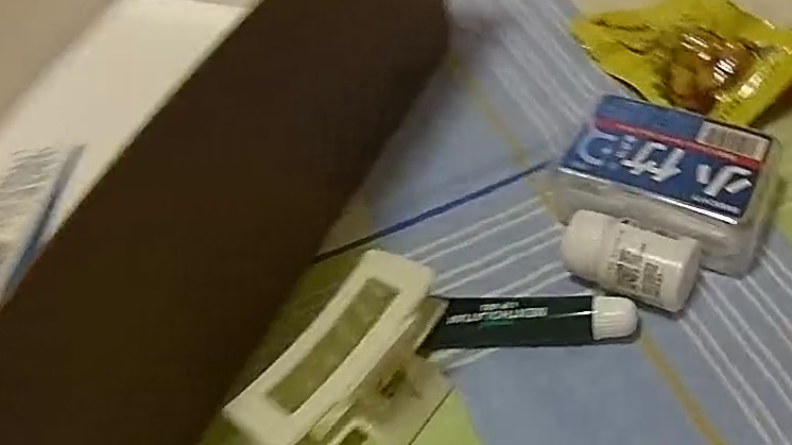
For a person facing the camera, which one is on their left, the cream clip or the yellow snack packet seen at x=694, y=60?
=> the yellow snack packet
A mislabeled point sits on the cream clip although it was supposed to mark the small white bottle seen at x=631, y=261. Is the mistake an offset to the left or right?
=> left
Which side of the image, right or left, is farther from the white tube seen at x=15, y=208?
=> right
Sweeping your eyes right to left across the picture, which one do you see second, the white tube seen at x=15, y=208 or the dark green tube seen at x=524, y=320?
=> the white tube
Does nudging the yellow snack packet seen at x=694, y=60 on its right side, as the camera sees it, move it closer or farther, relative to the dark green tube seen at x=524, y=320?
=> closer
